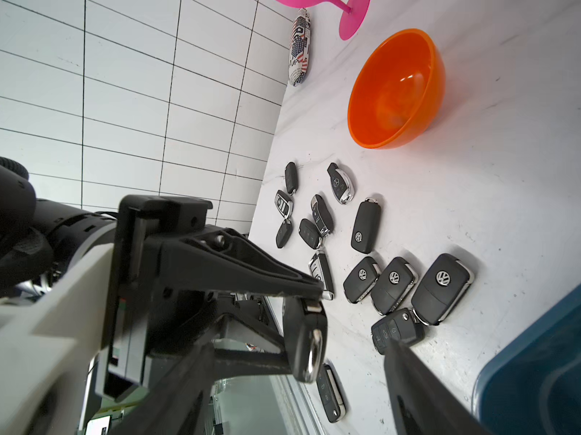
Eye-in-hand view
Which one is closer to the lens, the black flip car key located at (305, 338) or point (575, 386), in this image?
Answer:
The black flip car key located at (305, 338)
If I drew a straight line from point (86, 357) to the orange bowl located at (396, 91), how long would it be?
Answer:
About 13.5 in
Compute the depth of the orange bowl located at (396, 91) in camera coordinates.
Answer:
About 11.5 in
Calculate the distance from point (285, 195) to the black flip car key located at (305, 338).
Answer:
About 18.1 in
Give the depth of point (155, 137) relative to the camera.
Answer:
About 25.4 in
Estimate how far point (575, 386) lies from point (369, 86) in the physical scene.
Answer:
About 12.1 in
